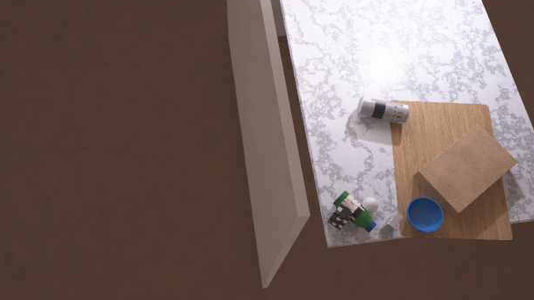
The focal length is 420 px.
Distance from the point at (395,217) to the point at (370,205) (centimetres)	7
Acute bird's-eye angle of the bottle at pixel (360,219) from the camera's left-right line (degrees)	45
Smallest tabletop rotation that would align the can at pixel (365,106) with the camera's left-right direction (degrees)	11
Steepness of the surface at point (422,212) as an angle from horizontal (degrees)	1
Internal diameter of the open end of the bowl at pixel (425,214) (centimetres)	9
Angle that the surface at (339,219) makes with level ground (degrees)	89
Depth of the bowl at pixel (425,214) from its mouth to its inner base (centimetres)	3
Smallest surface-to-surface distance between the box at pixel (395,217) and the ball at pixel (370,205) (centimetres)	4
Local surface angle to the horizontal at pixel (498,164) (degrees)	0
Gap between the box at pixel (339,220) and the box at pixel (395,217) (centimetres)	9
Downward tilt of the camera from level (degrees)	66
